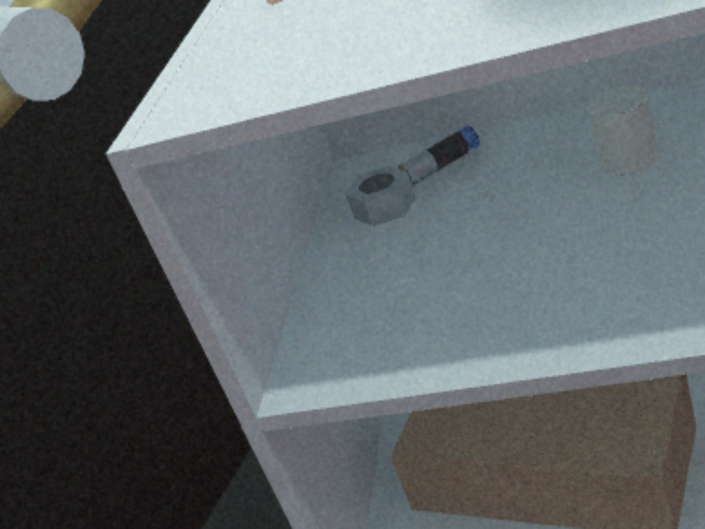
**Question:** Tell me the distance from the camera to the spot at pixel (559,176).
**Answer:** About 544 millimeters.

**Question:** Does the camera see the spot at pixel (269,432) from a shorter distance than the nut at (376,201)? Yes or no?
**Answer:** Yes.

**Question:** Which lies at a shorter distance from the camera: the spot at pixel (348,415) or the spot at pixel (589,509)?
**Answer:** The spot at pixel (348,415).

